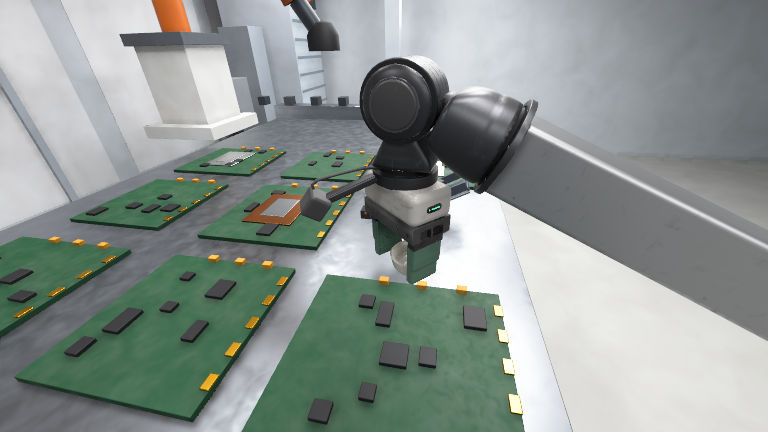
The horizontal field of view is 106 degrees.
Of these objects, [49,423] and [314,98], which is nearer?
[49,423]

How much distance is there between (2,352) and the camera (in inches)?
27.75

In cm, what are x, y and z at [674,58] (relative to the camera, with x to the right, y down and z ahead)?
(366.3, -198.6, 370.7)

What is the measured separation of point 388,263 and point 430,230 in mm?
675

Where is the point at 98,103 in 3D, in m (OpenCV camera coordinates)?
(-2.449, -0.965, 2.521)

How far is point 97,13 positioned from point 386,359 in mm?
3623

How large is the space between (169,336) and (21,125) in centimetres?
261.4

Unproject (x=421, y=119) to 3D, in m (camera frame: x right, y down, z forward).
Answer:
(0.032, -0.082, 0.249)

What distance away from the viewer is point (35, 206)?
2174mm

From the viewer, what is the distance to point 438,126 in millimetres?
242

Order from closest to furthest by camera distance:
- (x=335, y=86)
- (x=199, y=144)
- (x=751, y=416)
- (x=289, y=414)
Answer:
1. (x=289, y=414)
2. (x=751, y=416)
3. (x=199, y=144)
4. (x=335, y=86)

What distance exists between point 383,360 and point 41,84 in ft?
10.500

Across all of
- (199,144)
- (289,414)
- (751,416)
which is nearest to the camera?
(289,414)

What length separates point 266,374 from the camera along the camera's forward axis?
642 millimetres

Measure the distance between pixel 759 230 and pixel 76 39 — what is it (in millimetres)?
3740

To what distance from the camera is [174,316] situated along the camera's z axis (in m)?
0.767

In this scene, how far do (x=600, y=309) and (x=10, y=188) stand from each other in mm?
4041

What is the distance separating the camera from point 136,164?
9.416 ft

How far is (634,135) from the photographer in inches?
165.55

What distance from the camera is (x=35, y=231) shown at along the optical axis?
1.192m

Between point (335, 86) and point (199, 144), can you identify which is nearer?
point (199, 144)

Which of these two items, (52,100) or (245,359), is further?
(52,100)

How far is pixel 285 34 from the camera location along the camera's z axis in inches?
129.00
